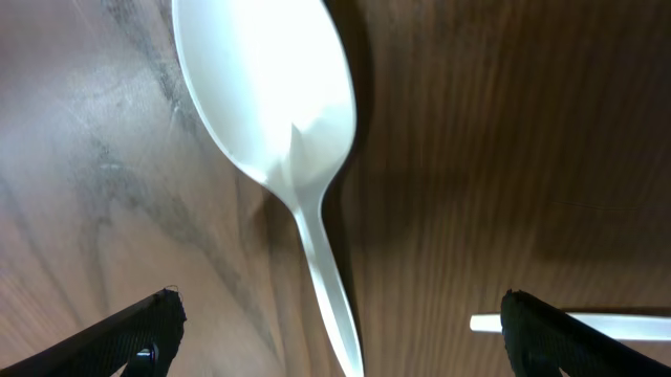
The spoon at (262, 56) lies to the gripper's left.
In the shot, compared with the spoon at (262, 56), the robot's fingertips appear lower.
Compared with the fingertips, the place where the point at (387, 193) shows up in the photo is higher.
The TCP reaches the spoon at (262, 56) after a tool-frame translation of 0.7 inches left, 2.6 inches up and 0.7 inches forward.
